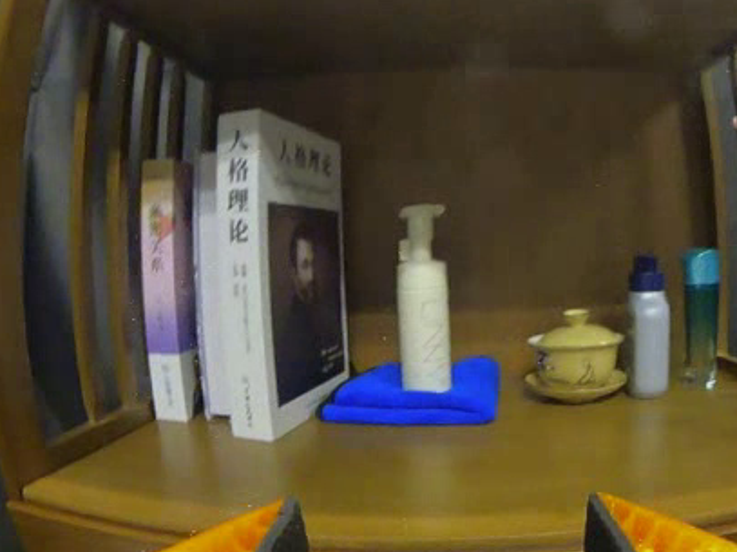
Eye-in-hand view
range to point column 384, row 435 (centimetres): 42.2
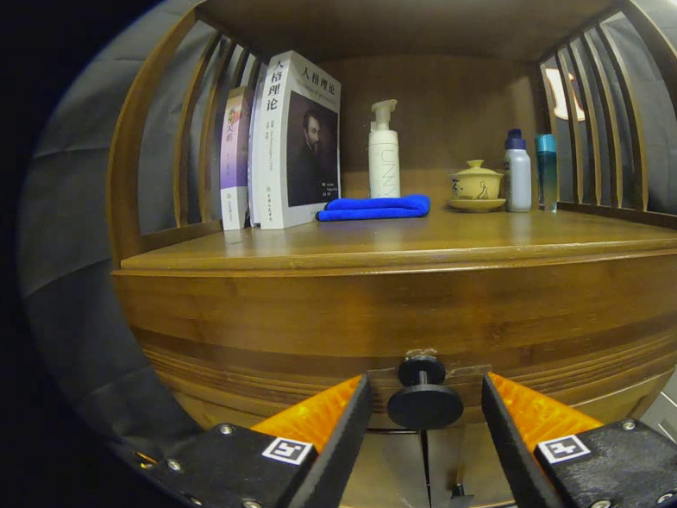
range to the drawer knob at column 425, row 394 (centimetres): 11.3
